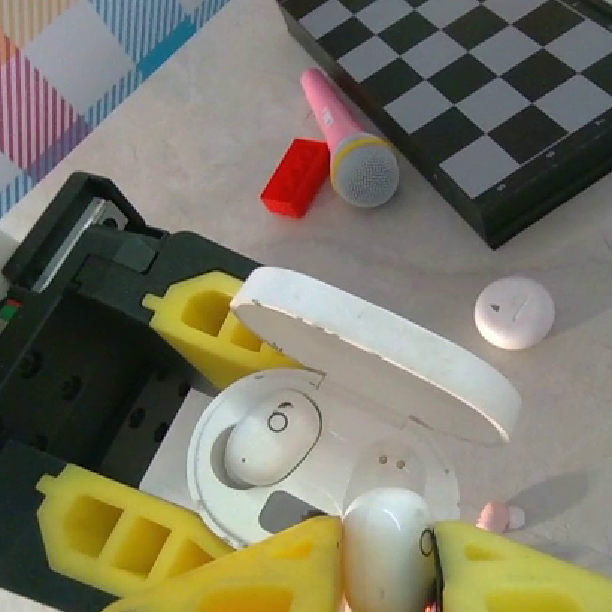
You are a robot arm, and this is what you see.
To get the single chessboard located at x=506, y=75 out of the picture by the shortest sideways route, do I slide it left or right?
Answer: right
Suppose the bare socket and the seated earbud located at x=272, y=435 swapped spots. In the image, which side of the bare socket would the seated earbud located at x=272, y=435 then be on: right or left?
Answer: right
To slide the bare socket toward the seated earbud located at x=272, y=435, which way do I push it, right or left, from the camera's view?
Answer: left
